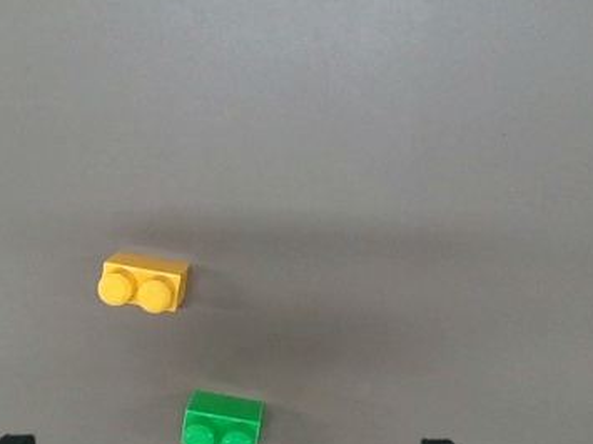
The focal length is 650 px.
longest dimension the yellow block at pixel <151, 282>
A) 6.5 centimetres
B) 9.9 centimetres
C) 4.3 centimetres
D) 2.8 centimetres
A
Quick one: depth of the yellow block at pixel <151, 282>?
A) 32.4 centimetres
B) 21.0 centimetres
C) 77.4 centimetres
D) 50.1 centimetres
D
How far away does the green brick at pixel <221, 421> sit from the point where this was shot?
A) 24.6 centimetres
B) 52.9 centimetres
B
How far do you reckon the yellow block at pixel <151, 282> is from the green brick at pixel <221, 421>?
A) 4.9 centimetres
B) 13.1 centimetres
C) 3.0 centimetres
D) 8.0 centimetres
B
